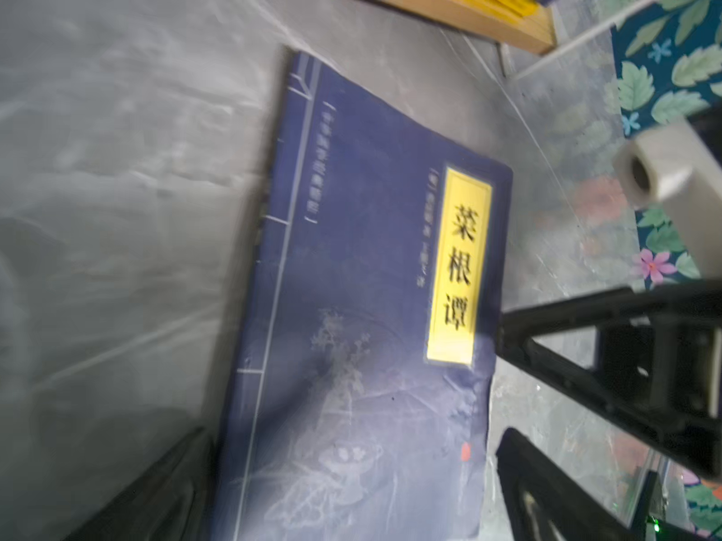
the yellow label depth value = 0.158 m
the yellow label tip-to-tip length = 0.092 m
